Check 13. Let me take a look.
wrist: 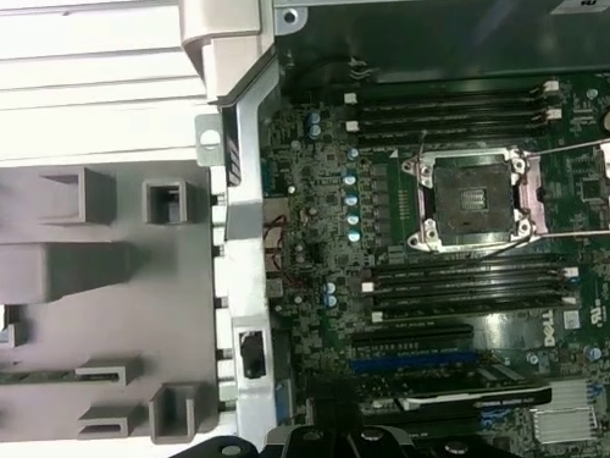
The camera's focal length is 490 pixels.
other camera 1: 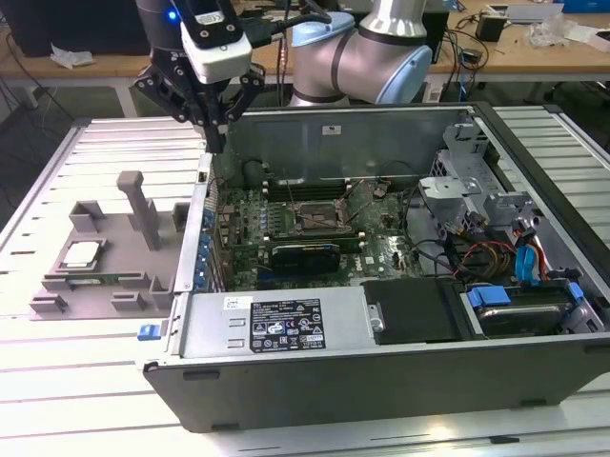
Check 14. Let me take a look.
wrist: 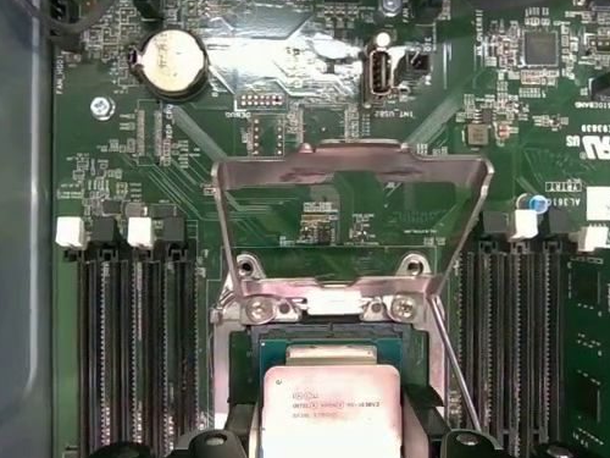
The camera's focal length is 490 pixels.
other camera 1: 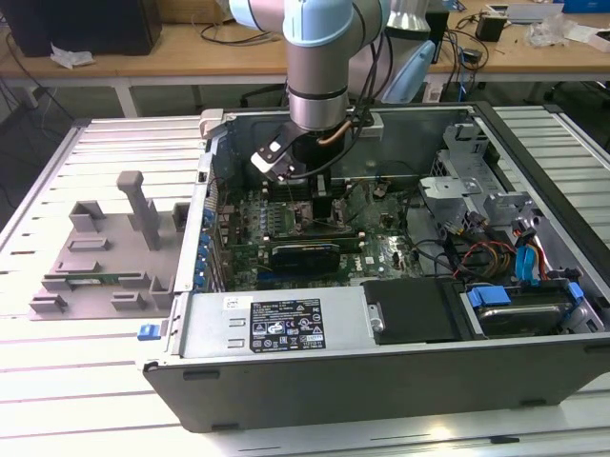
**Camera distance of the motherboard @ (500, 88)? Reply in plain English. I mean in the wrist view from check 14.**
About 16.2cm.

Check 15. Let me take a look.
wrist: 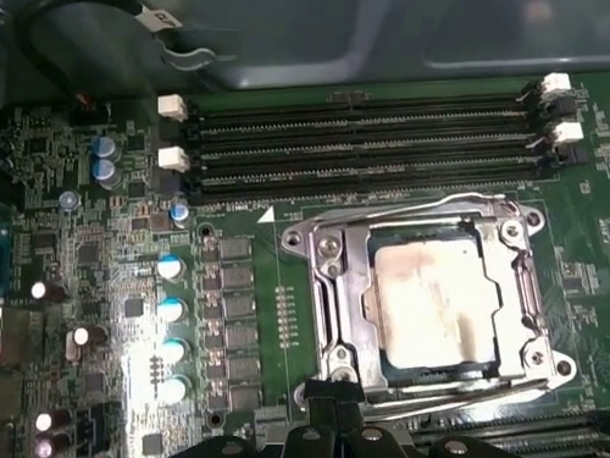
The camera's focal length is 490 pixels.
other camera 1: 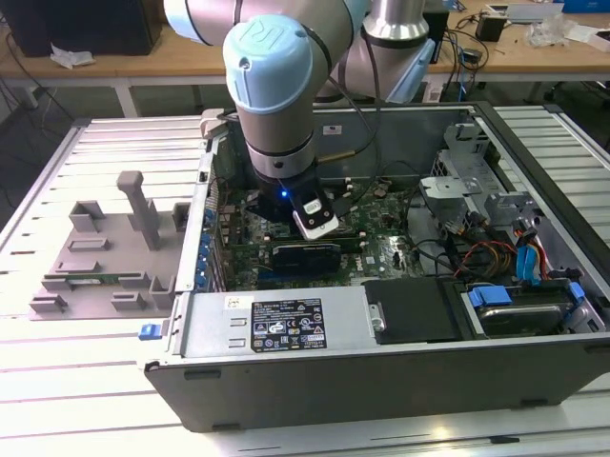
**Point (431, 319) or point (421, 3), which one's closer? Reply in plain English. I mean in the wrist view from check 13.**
Point (421, 3), I think.

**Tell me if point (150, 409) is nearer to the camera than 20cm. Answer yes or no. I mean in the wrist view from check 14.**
yes

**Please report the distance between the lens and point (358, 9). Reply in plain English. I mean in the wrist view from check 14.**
About 16.0cm.

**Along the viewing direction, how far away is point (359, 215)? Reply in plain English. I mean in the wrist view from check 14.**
Somewhere near 16.1cm.

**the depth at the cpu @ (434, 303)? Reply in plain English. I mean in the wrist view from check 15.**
Around 17.4cm.

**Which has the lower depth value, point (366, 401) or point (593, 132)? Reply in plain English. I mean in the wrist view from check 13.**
The nearer one is point (366, 401).

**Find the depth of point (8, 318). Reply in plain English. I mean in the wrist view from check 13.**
Close to 35.3cm.

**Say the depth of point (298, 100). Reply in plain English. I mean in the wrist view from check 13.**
Somewhere near 36.1cm.

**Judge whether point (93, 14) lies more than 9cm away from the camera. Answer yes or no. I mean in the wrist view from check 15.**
yes

